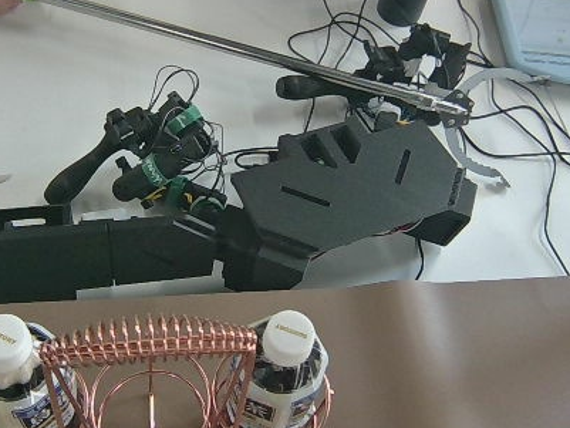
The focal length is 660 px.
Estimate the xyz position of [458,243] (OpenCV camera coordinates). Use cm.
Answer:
(20.6, 3.5, 80.9)

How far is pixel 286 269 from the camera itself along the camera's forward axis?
2.074 ft

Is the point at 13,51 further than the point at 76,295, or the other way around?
the point at 13,51

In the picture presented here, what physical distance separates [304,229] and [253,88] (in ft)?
1.053

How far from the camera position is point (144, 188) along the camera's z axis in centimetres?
70.6

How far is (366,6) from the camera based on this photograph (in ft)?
3.312

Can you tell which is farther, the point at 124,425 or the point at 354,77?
the point at 354,77

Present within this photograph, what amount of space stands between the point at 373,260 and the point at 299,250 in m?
0.172

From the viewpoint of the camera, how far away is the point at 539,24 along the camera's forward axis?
0.995 m

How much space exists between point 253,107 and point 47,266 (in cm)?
37.6

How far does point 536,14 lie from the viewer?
1.006 metres

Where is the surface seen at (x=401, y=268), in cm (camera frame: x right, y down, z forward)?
(13.4, 6.2, 77.8)

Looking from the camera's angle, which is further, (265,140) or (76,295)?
(265,140)

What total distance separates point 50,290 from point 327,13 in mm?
593

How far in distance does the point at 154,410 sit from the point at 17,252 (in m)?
0.189

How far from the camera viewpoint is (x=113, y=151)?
2.361 feet

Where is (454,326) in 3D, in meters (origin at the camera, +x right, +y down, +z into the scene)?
(0.157, 0.105, 0.635)

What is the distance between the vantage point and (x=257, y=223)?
62.6cm

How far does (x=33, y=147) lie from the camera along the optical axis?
788mm

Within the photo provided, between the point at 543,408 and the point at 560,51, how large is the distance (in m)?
0.565

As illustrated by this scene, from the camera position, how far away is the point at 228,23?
94.3 cm

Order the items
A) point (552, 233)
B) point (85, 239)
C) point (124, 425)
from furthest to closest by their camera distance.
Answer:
point (552, 233), point (85, 239), point (124, 425)

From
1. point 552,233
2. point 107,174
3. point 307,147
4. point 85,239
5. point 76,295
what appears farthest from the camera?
point 552,233
